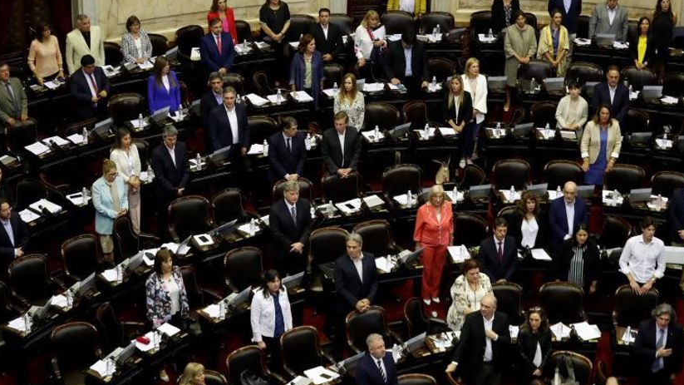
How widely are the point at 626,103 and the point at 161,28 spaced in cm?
712

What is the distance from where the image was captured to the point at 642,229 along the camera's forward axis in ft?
42.6

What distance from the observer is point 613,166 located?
15072 mm

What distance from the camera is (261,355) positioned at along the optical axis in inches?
456

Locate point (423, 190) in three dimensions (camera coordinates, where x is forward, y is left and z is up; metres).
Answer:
(14.73, -1.00, 0.03)

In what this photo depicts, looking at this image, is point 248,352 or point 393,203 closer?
point 248,352

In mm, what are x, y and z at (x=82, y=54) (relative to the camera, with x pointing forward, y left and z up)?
(16038, 3480, 1851)

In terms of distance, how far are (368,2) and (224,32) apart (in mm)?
4401

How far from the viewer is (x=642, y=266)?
1307cm

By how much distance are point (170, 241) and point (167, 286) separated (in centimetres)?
205

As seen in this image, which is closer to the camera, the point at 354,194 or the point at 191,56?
the point at 354,194

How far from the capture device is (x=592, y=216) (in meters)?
15.5

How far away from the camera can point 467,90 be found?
15.6 metres

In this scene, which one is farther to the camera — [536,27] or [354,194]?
[536,27]

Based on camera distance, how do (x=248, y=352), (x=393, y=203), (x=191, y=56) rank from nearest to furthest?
(x=248, y=352), (x=393, y=203), (x=191, y=56)

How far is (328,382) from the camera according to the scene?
11485 mm

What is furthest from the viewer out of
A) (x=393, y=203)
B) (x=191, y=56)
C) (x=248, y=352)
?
(x=191, y=56)

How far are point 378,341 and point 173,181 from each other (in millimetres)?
4188

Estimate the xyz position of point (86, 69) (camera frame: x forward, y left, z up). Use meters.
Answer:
(15.13, 3.23, 1.56)

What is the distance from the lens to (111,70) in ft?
54.2

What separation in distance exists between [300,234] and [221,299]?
48.1 inches

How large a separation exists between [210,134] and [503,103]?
15.4ft

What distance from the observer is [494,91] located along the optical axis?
56.1ft
